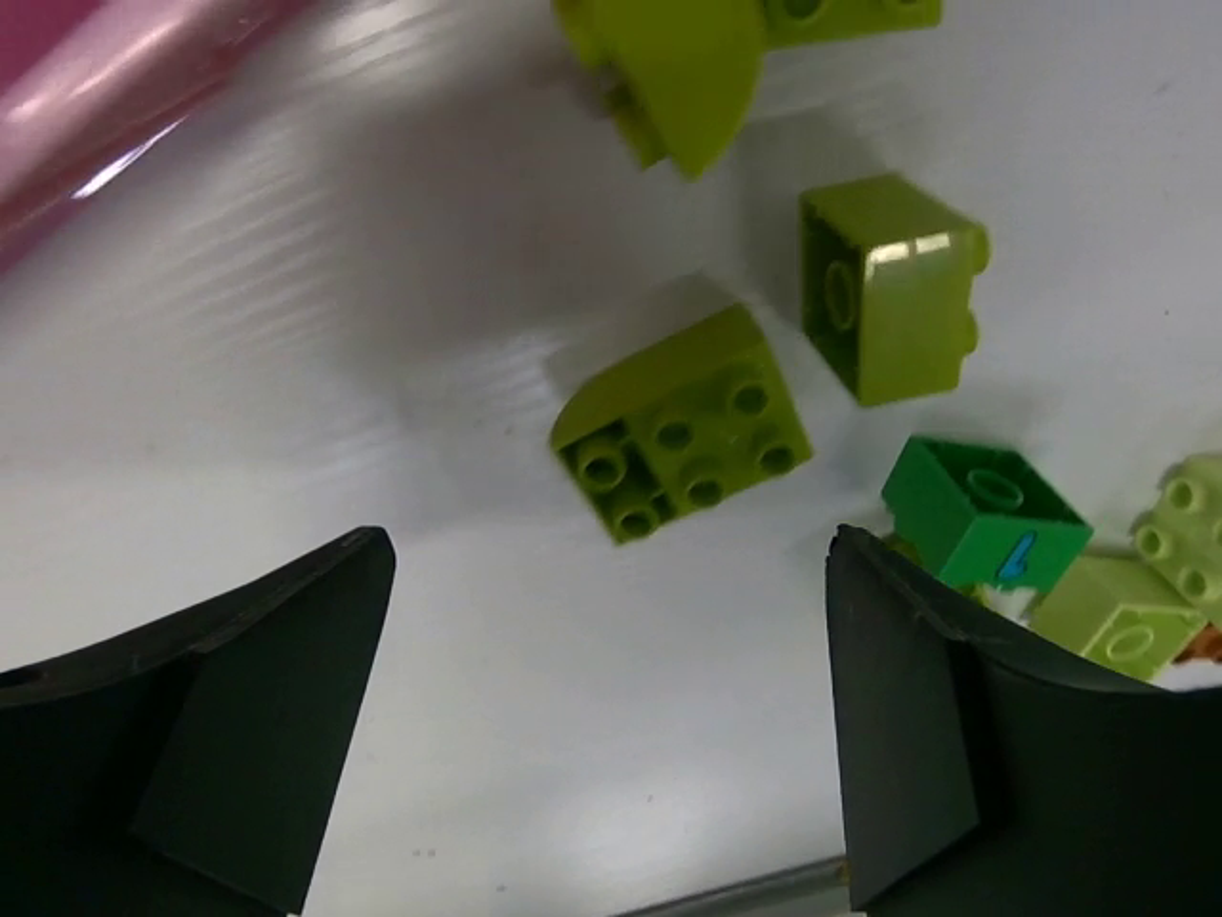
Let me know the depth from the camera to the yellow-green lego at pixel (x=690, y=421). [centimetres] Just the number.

14.5

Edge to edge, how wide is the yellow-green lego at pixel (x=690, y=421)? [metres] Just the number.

0.045

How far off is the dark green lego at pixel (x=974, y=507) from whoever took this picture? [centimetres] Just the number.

16.9

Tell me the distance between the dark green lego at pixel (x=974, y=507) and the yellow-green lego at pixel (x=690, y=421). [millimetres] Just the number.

73

